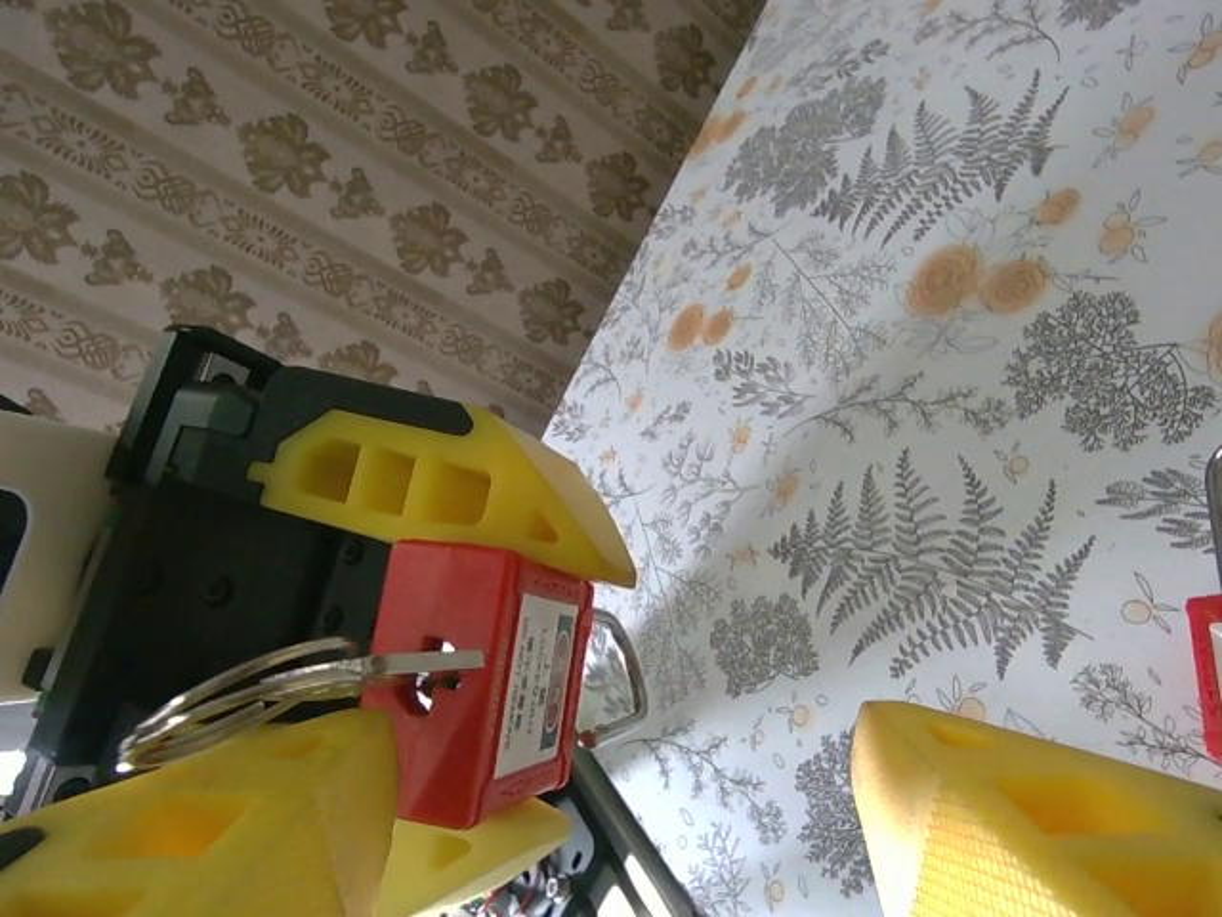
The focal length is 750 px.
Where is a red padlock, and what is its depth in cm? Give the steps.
Pixel: (485, 744)
Edges: (454, 828), (491, 550)
Span in pixels = √((491 - 454)² + (828 - 550)²) = 280 px
Physical span ≈ 3.8 cm
Depth = focal length · physical span / span in pixels = 750 · 3.8 / 280 = 10.2 cm
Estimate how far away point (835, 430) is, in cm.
39.1
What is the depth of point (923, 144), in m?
0.425
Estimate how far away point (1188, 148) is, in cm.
29.6
